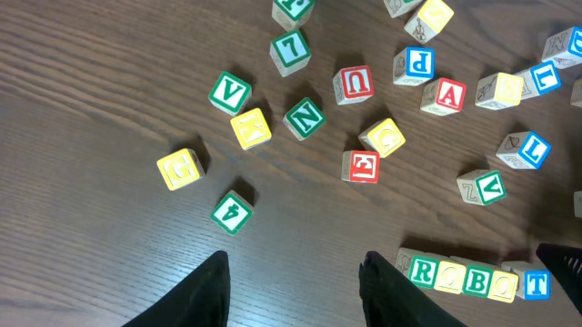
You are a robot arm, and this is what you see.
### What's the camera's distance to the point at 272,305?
Its depth is about 30.7 cm.

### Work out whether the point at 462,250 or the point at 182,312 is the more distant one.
the point at 462,250

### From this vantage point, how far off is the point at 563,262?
The point at 563,262 sits about 29.4 cm away.

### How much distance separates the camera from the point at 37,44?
28.2 cm or so.

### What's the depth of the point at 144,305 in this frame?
Roughly 29.2 cm from the viewpoint.

